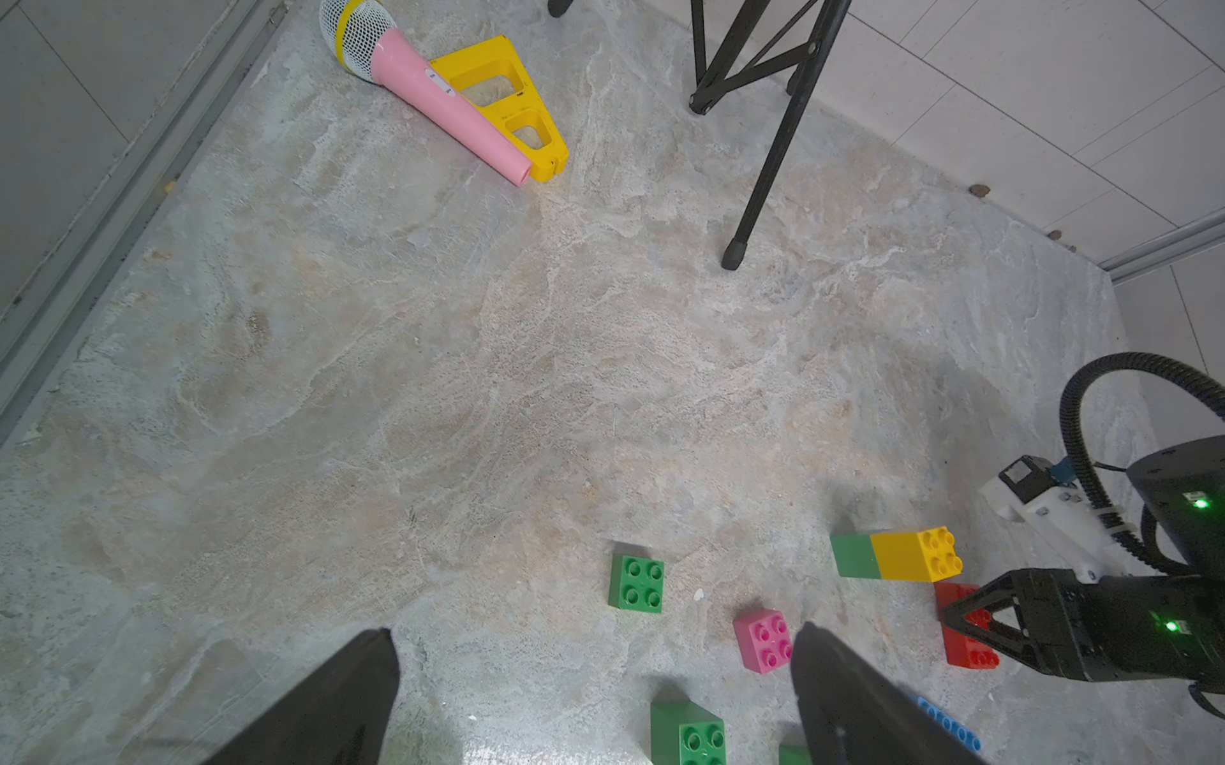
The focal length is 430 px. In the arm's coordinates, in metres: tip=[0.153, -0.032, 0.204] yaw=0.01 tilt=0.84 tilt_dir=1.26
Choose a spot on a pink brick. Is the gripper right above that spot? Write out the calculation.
Pink brick: pixel (763, 635)
Going straight down, the gripper lands at: (491, 585)
Offset right in the image ~ 0.190 m
Offset up in the image ~ -0.035 m
Image right, in the arm's axes = (cos(yaw), sin(yaw)) = (cos(0.01), sin(0.01)) = (1.000, 0.010)
Image up, in the arm's axes = (-sin(yaw), cos(yaw)) = (-0.010, 1.000)
Move = offset right * image right + offset up * image up = 0.190 * (1.000, 0.010) + (-0.035) * (-0.010, 1.000) = (0.190, -0.033) m
Target = tip + move = (0.153, -0.032) + (0.190, -0.033) = (0.343, -0.065) m
Length of the move = sqrt(0.190**2 + (-0.033)**2) = 0.193 m
Lined up (within 0.02 m)? 0.193 >= 0.02, so no
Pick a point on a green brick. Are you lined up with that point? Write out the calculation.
Green brick: pixel (686, 731)
Going straight down, the gripper lands at: (491, 585)
Offset right in the image ~ 0.116 m
Offset up in the image ~ -0.077 m
Image right, in the arm's axes = (cos(yaw), sin(yaw)) = (cos(0.01), sin(0.01)) = (1.000, 0.010)
Image up, in the arm's axes = (-sin(yaw), cos(yaw)) = (-0.010, 1.000)
Move = offset right * image right + offset up * image up = 0.116 * (1.000, 0.010) + (-0.077) * (-0.010, 1.000) = (0.117, -0.076) m
Target = tip + move = (0.153, -0.032) + (0.117, -0.076) = (0.270, -0.108) m
Length of the move = sqrt(0.117**2 + (-0.076)**2) = 0.140 m
Lined up (within 0.02 m)? 0.140 >= 0.02, so no
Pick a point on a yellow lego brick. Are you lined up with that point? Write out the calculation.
Yellow lego brick: pixel (916, 556)
Going straight down, the gripper lands at: (491, 585)
Offset right in the image ~ 0.297 m
Offset up in the image ~ 0.014 m
Image right, in the arm's axes = (cos(yaw), sin(yaw)) = (cos(0.01), sin(0.01)) = (1.000, 0.010)
Image up, in the arm's axes = (-sin(yaw), cos(yaw)) = (-0.010, 1.000)
Move = offset right * image right + offset up * image up = 0.297 * (1.000, 0.010) + 0.014 * (-0.010, 1.000) = (0.297, 0.017) m
Target = tip + move = (0.153, -0.032) + (0.297, 0.017) = (0.450, -0.015) m
Length of the move = sqrt(0.297**2 + 0.017**2) = 0.297 m
Lined up (within 0.02 m)? 0.297 >= 0.02, so no
